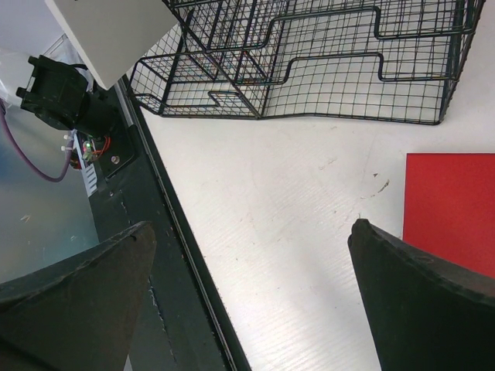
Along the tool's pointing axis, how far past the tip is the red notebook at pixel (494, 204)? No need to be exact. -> It's 10 centimetres.
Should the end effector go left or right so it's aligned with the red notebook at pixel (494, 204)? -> Right, as far as I can tell.
